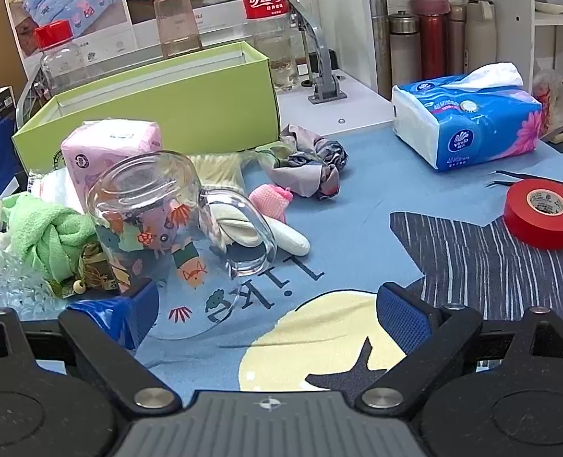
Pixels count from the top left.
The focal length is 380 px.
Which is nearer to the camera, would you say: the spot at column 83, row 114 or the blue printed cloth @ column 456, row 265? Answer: the blue printed cloth @ column 456, row 265
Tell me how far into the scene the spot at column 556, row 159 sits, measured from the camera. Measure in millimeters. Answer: 324 millimeters
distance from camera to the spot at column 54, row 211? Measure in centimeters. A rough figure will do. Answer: 27 centimeters
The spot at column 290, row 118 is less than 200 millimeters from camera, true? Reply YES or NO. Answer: NO
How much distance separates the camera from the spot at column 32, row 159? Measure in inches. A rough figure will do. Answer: 14 inches
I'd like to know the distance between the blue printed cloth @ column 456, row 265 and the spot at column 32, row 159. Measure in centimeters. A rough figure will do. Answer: 40 centimeters
